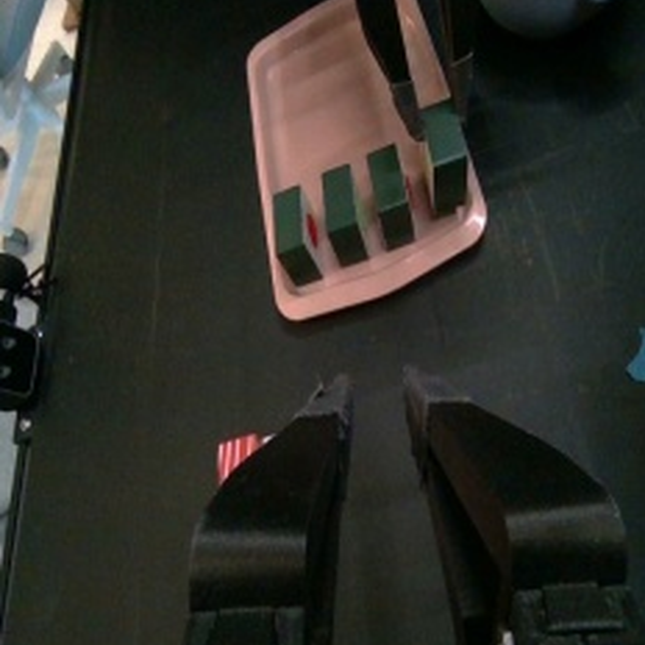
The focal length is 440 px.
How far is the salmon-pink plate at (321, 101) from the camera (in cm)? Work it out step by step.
Real size ≈ 22.5 cm
Edges: (261, 42), (402, 284)
Apparent size = √((402 − 261)² + (284 − 42)²) = 280 px
Depth = focal length × real size / apparent size = 440 × 22.5 / 280 = 35.4 cm
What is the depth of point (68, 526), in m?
0.298
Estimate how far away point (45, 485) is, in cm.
31.3
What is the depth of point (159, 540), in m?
0.280
